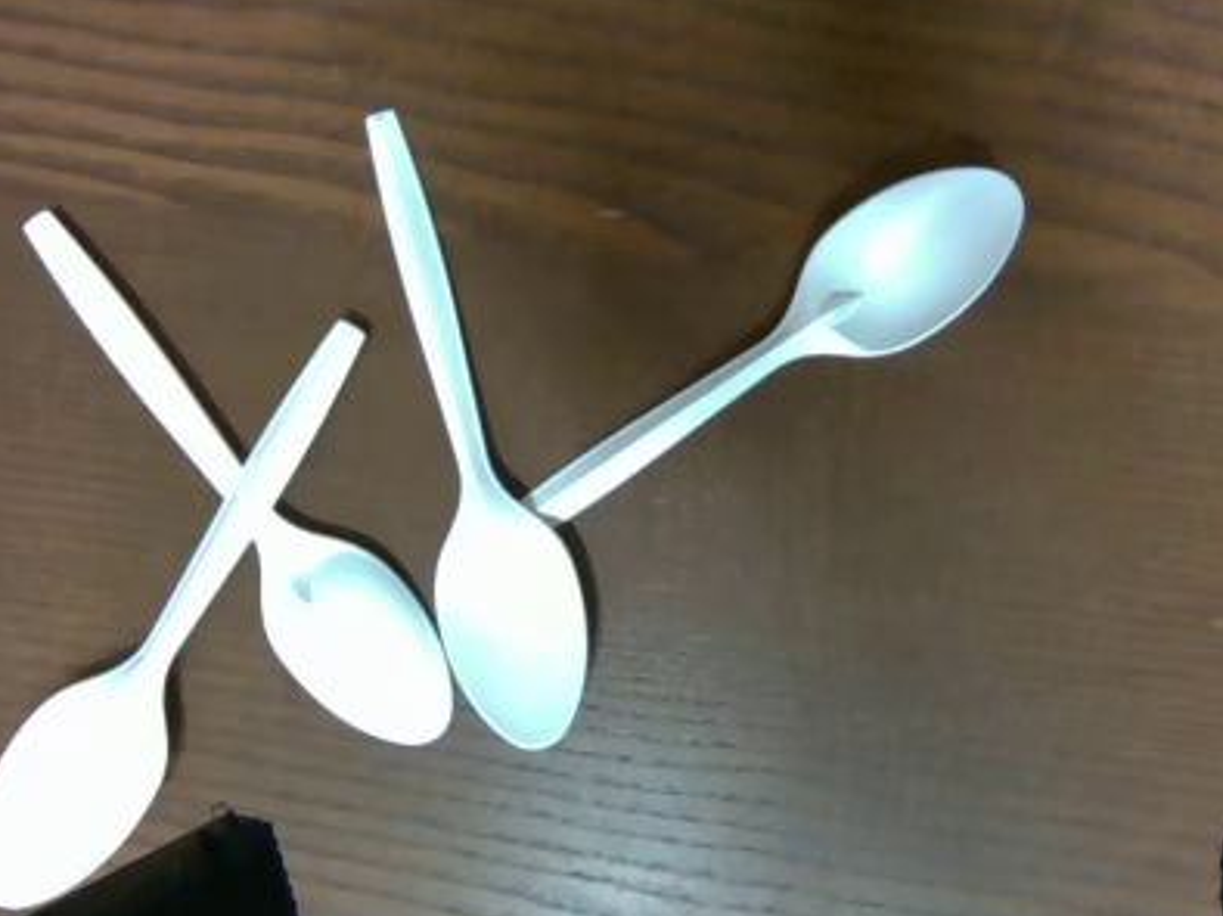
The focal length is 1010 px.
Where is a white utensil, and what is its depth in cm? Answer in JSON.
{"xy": [504, 582], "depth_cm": 25.8}
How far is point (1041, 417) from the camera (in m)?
0.266
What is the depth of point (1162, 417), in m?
0.266
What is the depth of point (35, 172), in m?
0.260
